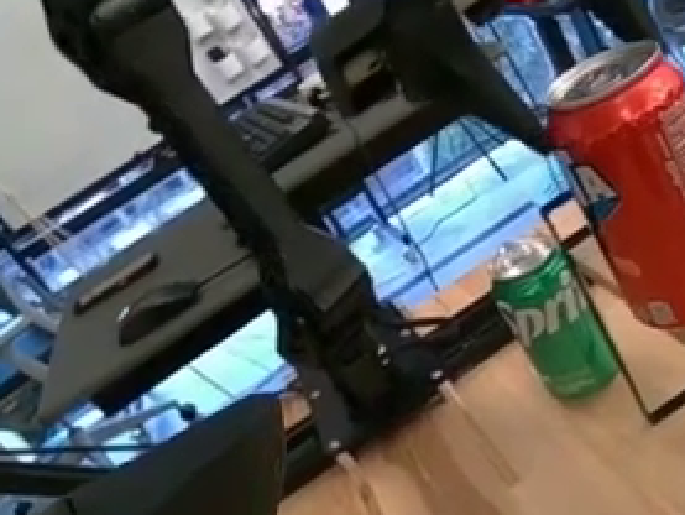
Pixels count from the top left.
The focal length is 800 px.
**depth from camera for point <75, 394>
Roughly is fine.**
Approximately 109 centimeters.

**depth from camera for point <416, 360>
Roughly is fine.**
Approximately 73 centimeters.

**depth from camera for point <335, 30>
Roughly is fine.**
Approximately 34 centimeters.

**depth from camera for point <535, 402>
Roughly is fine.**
Approximately 62 centimeters.

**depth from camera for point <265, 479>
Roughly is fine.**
Approximately 10 centimeters.

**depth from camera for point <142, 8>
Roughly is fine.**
Approximately 60 centimeters.

